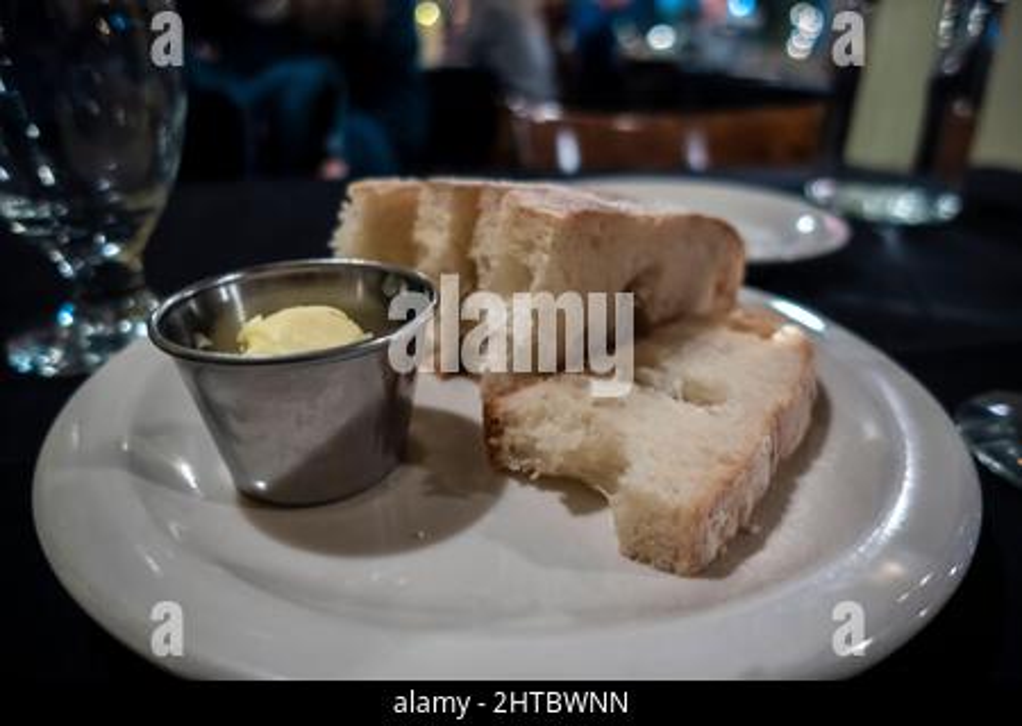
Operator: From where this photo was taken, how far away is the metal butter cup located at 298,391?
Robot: approximately 21.8 centimeters
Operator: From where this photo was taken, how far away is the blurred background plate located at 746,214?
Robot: approximately 39.3 centimeters
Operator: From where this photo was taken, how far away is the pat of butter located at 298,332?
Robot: approximately 22.8 centimeters
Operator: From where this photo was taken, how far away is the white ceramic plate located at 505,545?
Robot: approximately 21.6 centimeters
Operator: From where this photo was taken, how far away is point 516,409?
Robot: approximately 23.8 centimeters
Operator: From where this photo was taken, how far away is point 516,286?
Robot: approximately 25.4 centimeters
